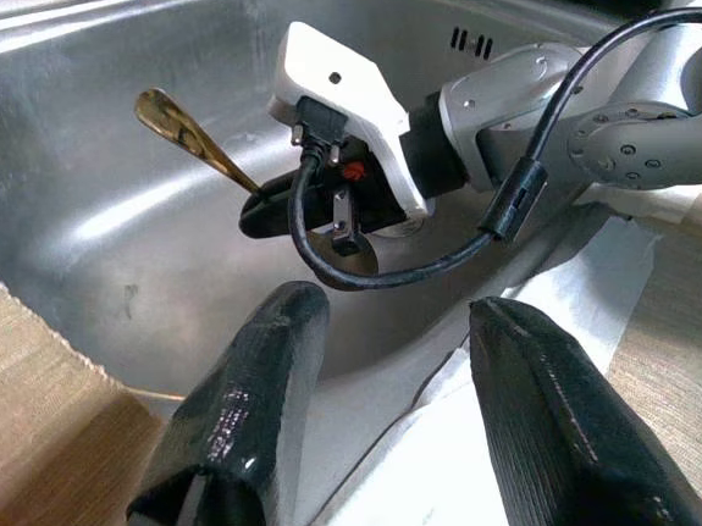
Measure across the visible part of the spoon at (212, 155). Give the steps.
Real span ≈ 8.2 cm
Endpoints: (139, 96), (257, 191)
Apparent span = √((257 - 139)² + (191 - 96)²) = 151 px
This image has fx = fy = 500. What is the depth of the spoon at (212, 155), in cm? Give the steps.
Depth = focal length · real span / apparent span = 500 · 8.2 / 151 = 27.2 cm
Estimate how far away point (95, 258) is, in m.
0.414
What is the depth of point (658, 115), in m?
0.190
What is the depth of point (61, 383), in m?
0.148
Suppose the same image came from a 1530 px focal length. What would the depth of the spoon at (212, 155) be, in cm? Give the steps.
Depth = focal length · real span / apparent span = 1530 · 8.2 / 151 = 83.1 cm
